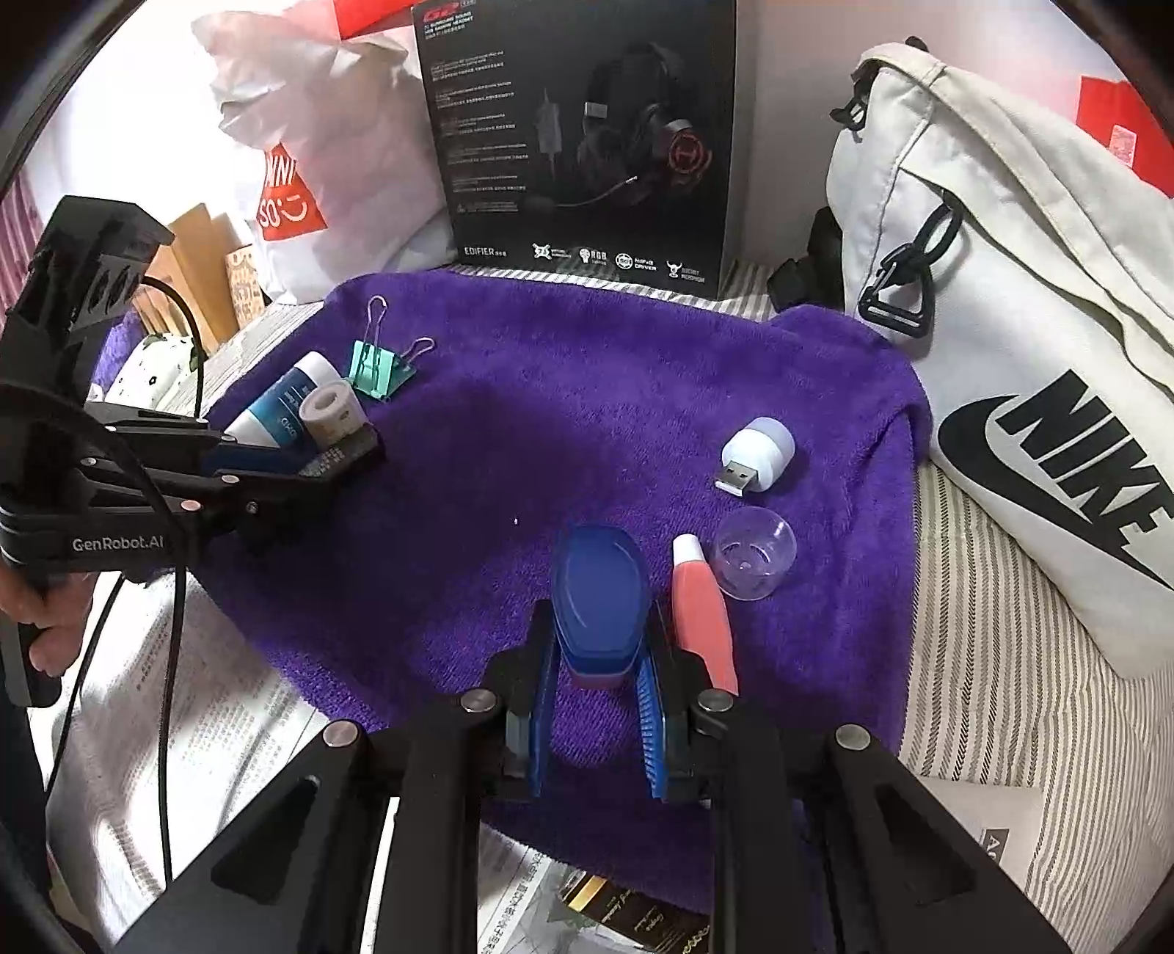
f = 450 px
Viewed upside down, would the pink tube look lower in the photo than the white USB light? no
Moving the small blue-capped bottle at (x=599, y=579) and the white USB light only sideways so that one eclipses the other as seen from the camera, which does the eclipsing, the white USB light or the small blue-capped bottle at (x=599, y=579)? the small blue-capped bottle
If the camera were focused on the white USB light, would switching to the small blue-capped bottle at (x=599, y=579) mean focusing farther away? no
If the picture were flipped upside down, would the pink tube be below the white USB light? no
